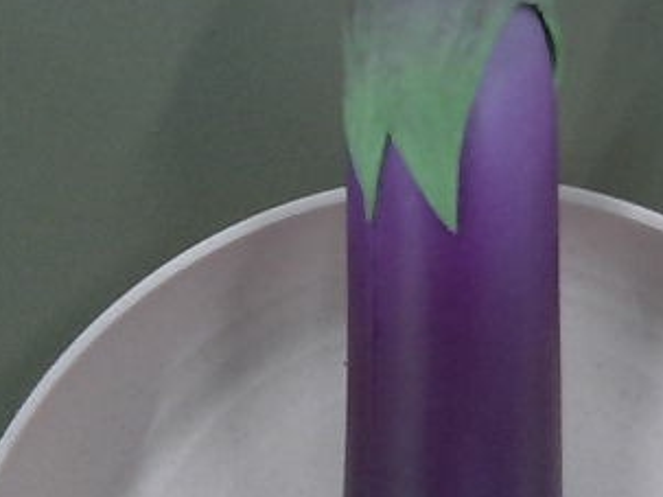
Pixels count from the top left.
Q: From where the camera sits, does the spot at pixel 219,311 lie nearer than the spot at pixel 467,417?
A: No
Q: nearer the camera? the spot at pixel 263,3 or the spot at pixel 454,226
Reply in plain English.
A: The spot at pixel 454,226 is in front.
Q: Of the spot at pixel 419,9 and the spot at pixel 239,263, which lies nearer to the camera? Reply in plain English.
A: Going with the spot at pixel 419,9.
